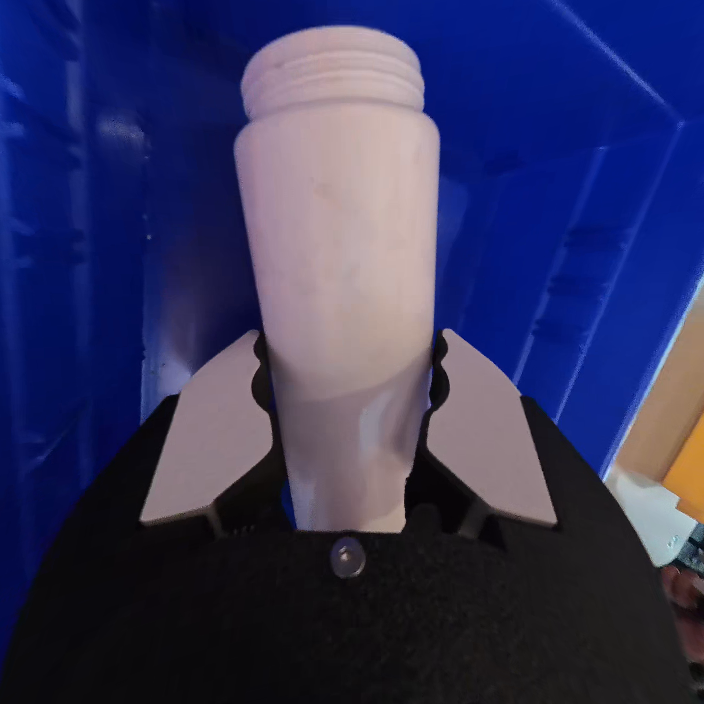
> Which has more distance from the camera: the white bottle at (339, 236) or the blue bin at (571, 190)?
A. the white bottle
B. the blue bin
B. the blue bin
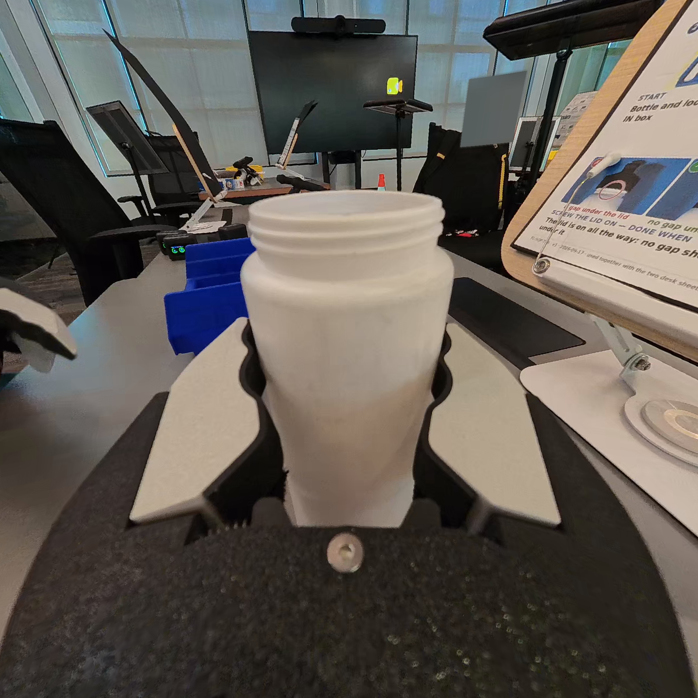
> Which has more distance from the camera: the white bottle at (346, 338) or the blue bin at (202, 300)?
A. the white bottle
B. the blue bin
B. the blue bin
